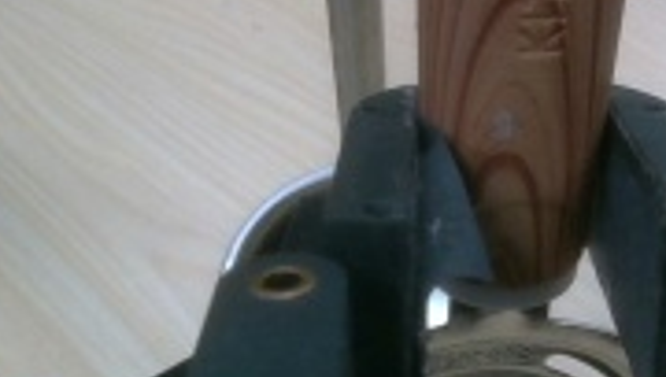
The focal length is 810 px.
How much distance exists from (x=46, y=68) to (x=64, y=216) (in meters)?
0.12

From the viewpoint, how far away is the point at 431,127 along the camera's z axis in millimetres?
95

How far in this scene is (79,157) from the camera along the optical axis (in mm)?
455

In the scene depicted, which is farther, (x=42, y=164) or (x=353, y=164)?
(x=42, y=164)

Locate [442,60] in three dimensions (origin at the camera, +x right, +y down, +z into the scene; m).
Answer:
(0.012, -0.014, 0.089)

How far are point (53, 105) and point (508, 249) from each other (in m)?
0.43

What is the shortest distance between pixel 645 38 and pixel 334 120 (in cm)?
20.2

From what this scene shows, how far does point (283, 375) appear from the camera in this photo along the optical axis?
6.2 cm

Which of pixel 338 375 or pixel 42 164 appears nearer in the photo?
pixel 338 375

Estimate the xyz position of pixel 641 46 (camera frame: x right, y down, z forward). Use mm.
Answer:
(192, -88, 474)

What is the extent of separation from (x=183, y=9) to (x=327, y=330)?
0.48m

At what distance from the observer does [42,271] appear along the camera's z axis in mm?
412

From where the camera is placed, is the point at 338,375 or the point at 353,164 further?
the point at 353,164

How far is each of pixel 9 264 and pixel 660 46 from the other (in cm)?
38.2

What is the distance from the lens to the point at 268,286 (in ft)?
0.24

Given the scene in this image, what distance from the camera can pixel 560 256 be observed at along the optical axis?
9.8cm

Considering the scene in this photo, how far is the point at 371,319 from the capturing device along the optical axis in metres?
0.08

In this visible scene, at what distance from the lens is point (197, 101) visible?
47.4 cm

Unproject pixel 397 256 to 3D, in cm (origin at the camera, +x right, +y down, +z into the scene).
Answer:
(0.6, 0.6, 7.7)

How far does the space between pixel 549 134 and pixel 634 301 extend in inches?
0.79

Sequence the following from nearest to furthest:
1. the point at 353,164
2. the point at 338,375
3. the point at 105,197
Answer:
1. the point at 338,375
2. the point at 353,164
3. the point at 105,197

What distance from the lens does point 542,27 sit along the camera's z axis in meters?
0.08

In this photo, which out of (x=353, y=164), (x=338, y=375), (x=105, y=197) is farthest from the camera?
(x=105, y=197)
